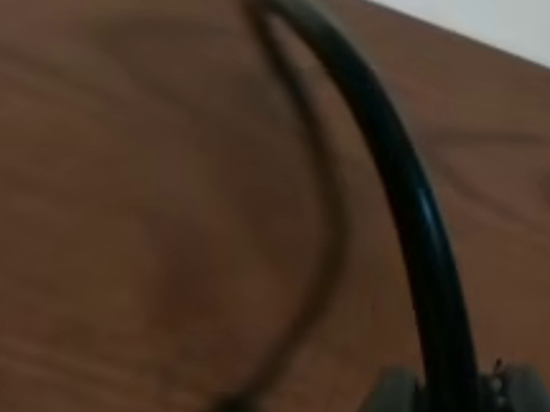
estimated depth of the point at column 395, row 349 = 0.451 m
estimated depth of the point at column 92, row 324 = 0.425 m
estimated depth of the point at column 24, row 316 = 0.421 m
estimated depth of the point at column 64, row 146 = 0.465 m
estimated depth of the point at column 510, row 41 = 0.567 m
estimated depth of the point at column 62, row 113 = 0.473 m
